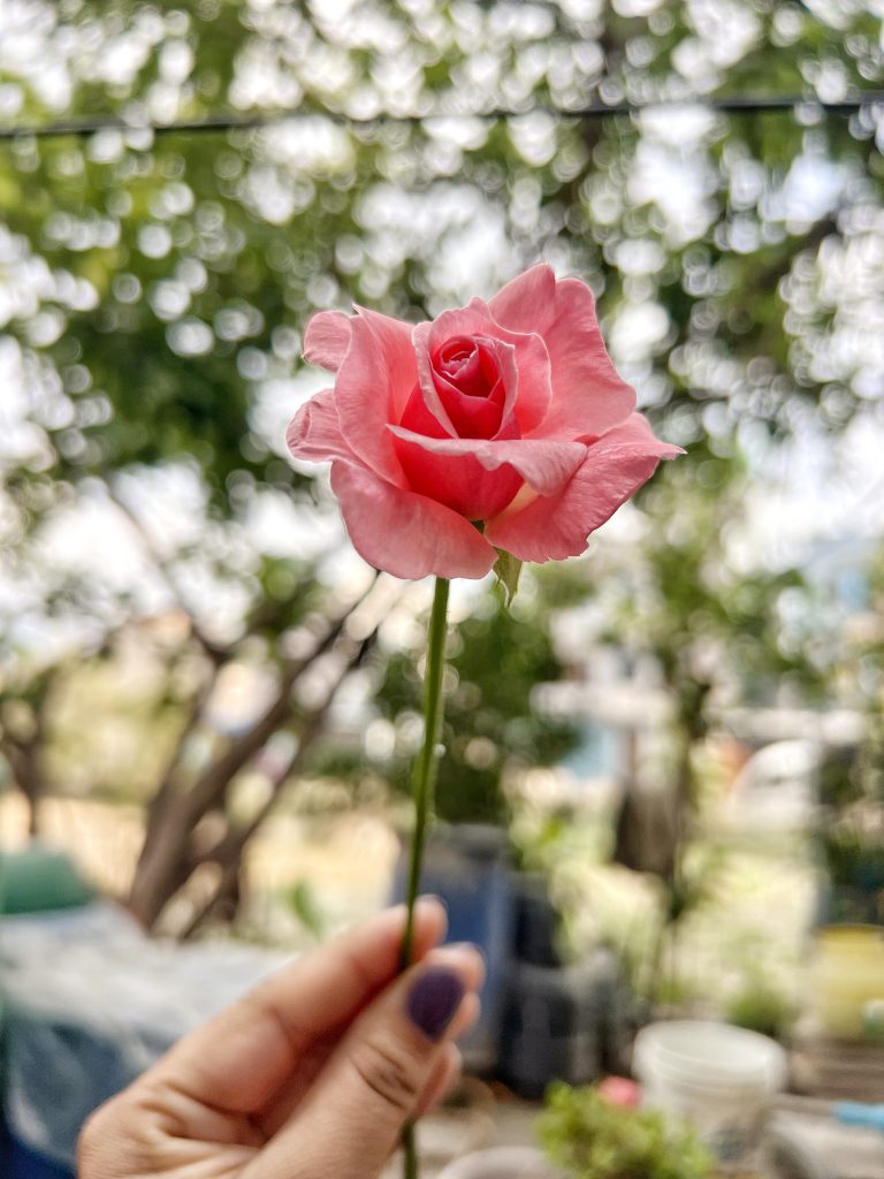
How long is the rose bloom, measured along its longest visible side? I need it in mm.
78
